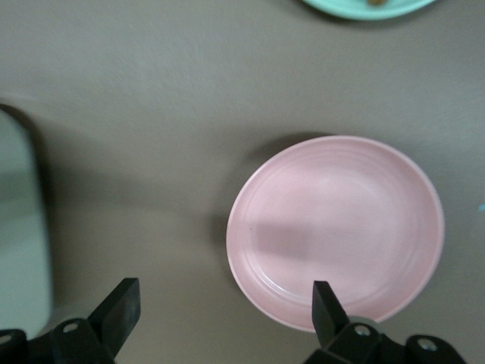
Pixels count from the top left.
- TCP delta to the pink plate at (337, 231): right by 103 mm; up by 4 mm; forward by 130 mm
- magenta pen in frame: no
